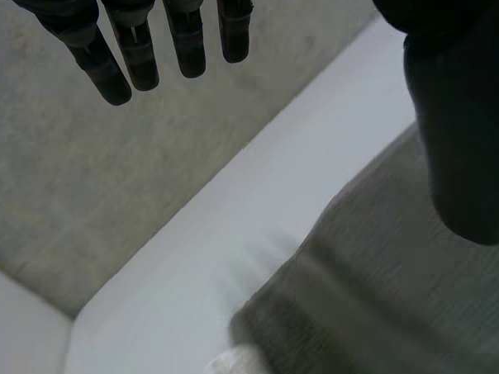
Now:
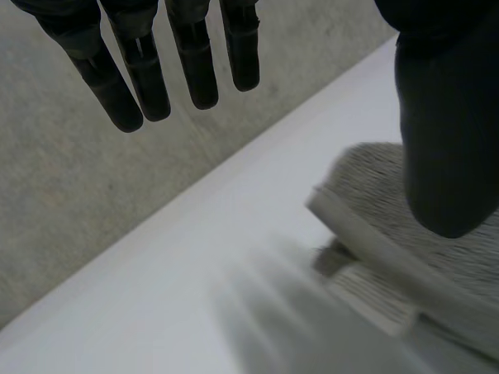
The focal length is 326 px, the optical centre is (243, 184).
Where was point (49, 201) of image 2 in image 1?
[109, 177]
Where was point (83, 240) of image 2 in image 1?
[145, 214]
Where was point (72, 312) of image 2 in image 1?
[165, 275]
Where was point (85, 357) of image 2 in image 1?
[215, 303]
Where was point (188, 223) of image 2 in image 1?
[265, 176]
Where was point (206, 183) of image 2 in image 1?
[262, 141]
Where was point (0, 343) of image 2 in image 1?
[90, 318]
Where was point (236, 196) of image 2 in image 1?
[313, 141]
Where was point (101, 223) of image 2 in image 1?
[160, 195]
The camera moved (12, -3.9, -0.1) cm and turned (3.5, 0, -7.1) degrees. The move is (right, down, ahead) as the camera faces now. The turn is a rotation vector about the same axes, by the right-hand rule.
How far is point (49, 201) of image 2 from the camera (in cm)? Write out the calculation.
Match in image 1: (109, 177)
Lens distortion: small
Corrected for the turn = (109, 177) rotated by (-3.5, 0, 7.1) degrees = (110, 180)
Shift in x = 110 - 49 = 61 px
Pixels from centre = 110 - 243 = -133 px
Depth = (focal length × move right - pixels from centre × move ahead) / shift = (326 × 12 - (-133) × (-0.1)) / 61 = (3912 - 13.3) / 61 = 3898.7 / 61 = 63.9 cm
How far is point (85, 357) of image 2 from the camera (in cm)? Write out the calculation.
Match in image 1: (215, 303)
Lens distortion: small
Corrected for the turn = (215, 303) rotated by (-3.5, 0, 7.1) degrees = (198, 322)
Shift in x = 198 - 85 = 113 px
Pixels from centre = 198 - 243 = -45 px
Depth = (focal length × move right - pixels from centre × move ahead) / shift = (326 × 12 - (-45) × (-0.1)) / 113 = (3912 - 4.5) / 113 = 3907.5 / 113 = 34.6 cm
